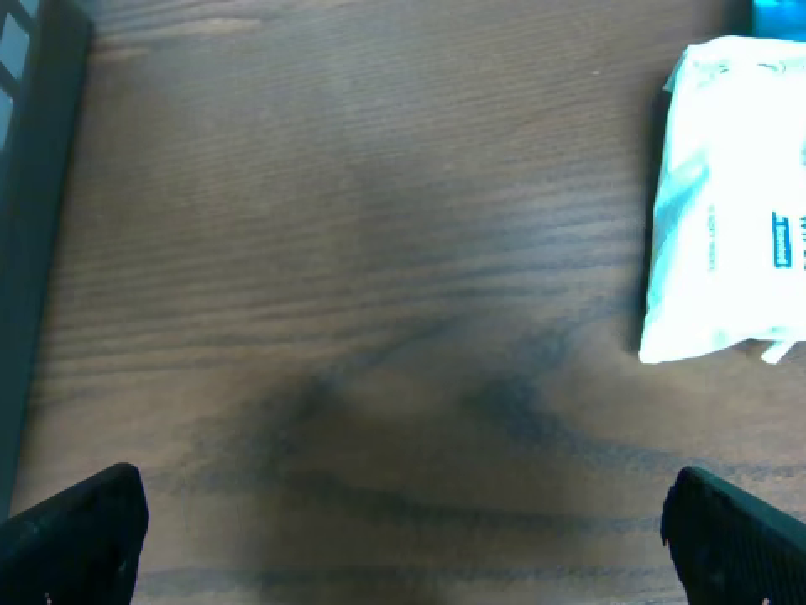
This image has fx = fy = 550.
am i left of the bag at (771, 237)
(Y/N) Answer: Y.
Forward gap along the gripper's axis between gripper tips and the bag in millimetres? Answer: 80 mm.
